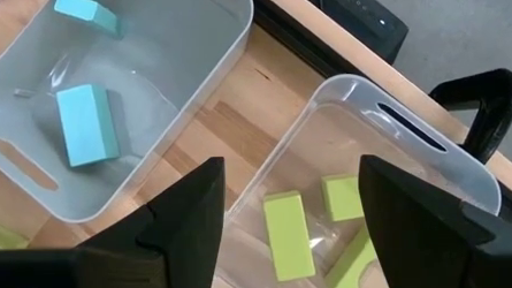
Along the horizontal axis, is the blue block at (89,134) left of the end effector?
a) No
b) Yes
Answer: b) Yes
To bring the blue block at (89,134) to the yellow-green block at (289,239), is the motion to the right or to the left in the image?
a) right
b) left
Answer: a) right
Direction in the image for moving the blue block at (89,134) to the yellow-green block at (289,239)? Pick up or down.
a) down
b) up
Answer: a) down
